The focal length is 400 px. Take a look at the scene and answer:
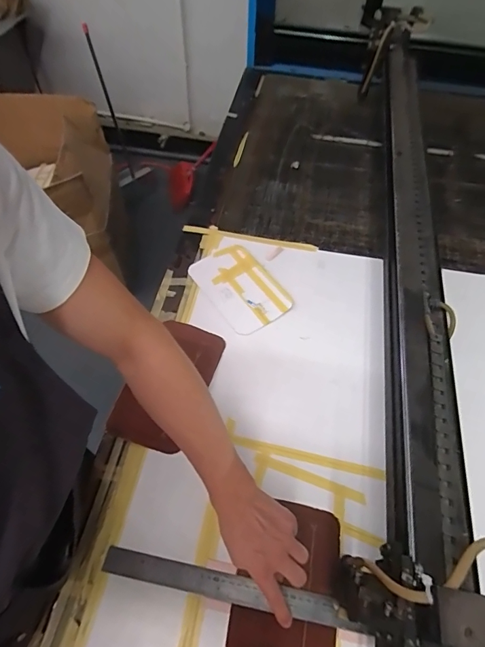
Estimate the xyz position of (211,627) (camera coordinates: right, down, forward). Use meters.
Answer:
(-0.037, 0.369, 0.485)

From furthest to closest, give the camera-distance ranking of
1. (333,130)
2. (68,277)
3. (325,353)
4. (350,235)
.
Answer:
(333,130)
(350,235)
(325,353)
(68,277)

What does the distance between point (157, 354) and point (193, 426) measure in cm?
9.8

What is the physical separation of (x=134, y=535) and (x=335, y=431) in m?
0.330

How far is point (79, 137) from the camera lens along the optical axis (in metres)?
1.323

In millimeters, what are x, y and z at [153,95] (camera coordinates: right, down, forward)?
(-404, -1032, 1811)

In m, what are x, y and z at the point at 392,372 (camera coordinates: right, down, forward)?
(0.196, 0.064, 0.520)

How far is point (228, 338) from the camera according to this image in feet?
2.341

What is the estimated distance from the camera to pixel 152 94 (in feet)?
5.941

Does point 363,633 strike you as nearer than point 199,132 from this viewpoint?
Yes

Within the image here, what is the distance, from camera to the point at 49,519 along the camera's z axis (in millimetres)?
385

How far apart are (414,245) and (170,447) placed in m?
0.508

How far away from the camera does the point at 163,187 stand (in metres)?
1.816

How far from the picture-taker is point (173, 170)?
73.02 inches

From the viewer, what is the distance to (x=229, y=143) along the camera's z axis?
40.09 inches

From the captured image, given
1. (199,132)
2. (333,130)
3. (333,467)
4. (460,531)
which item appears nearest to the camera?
(460,531)

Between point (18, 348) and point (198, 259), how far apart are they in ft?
1.748

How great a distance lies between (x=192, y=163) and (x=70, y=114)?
659mm

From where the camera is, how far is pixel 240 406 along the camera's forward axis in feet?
2.194

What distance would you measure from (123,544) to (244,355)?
1.098ft

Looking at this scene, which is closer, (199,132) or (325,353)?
(325,353)

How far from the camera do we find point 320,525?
551 mm
